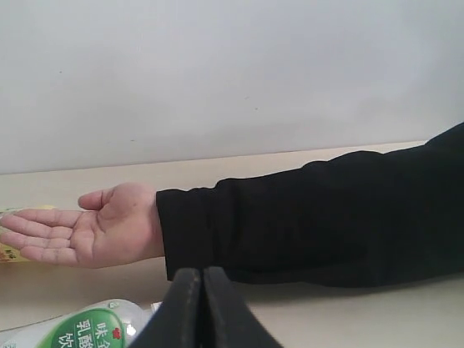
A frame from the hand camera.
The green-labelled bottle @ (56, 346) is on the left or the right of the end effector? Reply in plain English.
The green-labelled bottle @ (56, 346)? left.
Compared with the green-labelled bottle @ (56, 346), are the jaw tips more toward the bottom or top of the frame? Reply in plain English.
The jaw tips are nearer the top of the frame than the green-labelled bottle @ (56, 346).
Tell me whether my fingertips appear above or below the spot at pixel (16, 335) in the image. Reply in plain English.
In the image, the fingertips are above the spot at pixel (16, 335).
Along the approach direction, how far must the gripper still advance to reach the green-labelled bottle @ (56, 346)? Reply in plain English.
Approx. 12.9 cm.
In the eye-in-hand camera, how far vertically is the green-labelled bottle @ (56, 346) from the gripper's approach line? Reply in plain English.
Just 13.1 cm down.
